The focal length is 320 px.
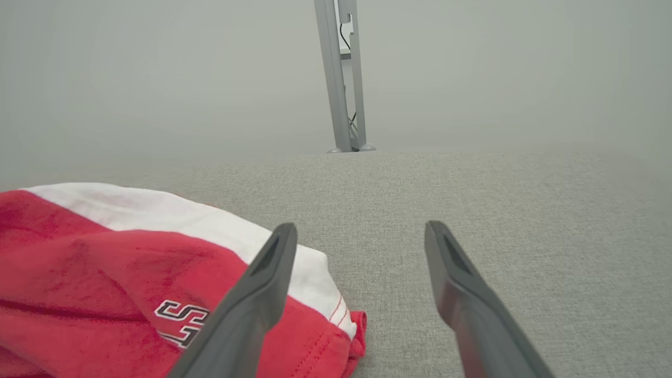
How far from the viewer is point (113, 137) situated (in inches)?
29.29

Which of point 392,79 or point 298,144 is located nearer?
point 392,79

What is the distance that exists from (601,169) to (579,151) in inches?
2.02

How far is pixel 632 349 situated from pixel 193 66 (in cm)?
74.7

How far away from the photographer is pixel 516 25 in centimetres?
56.5

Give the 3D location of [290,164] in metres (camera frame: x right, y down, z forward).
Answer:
(-0.058, -0.031, 0.407)

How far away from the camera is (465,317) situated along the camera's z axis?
7.0cm

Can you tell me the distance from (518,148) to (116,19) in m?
0.729

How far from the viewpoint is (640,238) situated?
227 millimetres

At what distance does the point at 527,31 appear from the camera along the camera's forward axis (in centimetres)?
56.7

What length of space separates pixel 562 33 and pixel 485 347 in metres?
0.706

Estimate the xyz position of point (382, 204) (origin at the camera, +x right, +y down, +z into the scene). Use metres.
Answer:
(0.044, 0.014, 0.300)

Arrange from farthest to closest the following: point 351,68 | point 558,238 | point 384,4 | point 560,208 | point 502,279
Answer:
1. point 351,68
2. point 384,4
3. point 560,208
4. point 558,238
5. point 502,279

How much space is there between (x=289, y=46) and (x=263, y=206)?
0.423 meters

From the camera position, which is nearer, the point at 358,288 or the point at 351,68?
the point at 358,288

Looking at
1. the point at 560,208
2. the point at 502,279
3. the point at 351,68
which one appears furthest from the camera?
the point at 351,68

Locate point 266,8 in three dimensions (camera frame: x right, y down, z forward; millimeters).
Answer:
(-127, -327, 595)

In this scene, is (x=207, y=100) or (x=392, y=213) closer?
(x=392, y=213)

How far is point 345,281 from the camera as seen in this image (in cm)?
22.3

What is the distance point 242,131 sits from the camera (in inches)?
28.39

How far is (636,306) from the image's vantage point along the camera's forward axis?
0.179 metres

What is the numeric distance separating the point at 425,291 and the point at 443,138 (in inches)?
21.76

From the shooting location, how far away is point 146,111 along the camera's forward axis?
70.7 cm
